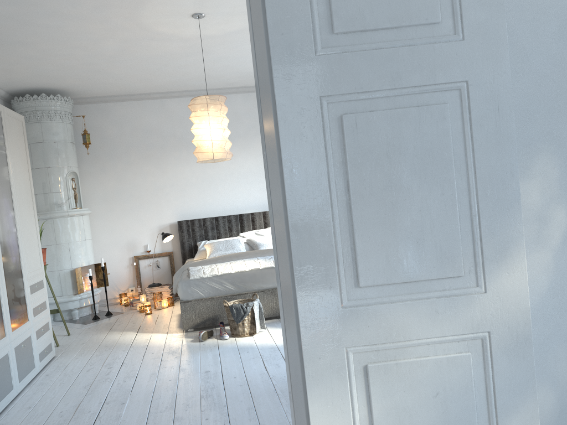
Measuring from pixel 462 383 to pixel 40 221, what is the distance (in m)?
5.64

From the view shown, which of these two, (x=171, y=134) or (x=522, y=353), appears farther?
(x=171, y=134)

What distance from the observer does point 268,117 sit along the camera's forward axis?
153cm

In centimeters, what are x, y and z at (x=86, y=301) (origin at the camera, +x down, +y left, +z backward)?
(99, 243, -606)

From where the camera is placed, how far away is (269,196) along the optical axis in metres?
1.72

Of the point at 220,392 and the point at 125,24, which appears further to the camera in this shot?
the point at 125,24

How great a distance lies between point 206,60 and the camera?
5.46 metres

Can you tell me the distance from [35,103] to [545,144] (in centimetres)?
579

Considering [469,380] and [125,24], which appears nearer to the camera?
[469,380]

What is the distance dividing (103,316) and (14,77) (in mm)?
2904

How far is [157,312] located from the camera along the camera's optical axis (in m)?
5.89

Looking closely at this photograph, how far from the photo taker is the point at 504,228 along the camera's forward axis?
1.40 meters

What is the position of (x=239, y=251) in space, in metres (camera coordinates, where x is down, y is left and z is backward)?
(0.38, 0.55, -6.15)

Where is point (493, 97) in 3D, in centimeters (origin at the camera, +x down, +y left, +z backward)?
(-35, -59, -138)

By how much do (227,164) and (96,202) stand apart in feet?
6.12

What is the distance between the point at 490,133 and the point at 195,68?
4.87 metres

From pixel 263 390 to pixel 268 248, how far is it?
3195 millimetres

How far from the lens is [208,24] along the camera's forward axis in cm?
438

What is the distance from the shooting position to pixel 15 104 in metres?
5.87

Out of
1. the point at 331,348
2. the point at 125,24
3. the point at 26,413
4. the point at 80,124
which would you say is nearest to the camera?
the point at 331,348

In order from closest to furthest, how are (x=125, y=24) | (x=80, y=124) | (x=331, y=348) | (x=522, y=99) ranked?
(x=331, y=348) → (x=522, y=99) → (x=125, y=24) → (x=80, y=124)

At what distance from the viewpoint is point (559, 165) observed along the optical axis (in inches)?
63.5

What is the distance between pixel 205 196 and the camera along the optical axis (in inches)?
273
